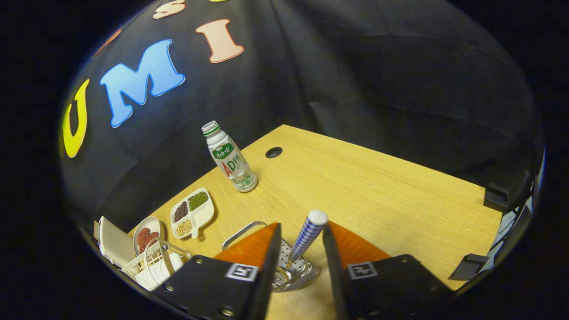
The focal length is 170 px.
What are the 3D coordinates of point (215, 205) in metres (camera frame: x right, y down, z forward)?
(-0.183, 0.135, 0.396)

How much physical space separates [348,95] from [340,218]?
0.59m

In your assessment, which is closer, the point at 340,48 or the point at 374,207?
the point at 374,207

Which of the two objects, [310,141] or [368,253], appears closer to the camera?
[368,253]

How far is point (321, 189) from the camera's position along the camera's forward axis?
13.30 inches

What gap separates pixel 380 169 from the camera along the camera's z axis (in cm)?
31.8

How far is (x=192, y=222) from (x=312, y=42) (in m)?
0.86

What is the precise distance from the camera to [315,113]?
802mm

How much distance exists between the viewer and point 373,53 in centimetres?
40.9

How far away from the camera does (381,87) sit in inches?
19.13

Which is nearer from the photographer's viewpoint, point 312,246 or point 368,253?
point 368,253

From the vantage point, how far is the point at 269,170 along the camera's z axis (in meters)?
0.46

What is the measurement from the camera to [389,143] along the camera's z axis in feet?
1.98

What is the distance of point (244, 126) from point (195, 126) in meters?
0.23

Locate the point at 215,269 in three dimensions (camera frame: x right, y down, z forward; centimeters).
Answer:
(-3.9, 6.5, 6.3)

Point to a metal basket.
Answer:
[286,272]

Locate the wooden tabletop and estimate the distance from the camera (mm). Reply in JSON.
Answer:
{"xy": [381, 193], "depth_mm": 266}

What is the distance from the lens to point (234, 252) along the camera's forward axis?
0.09 metres

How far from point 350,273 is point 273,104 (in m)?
0.82
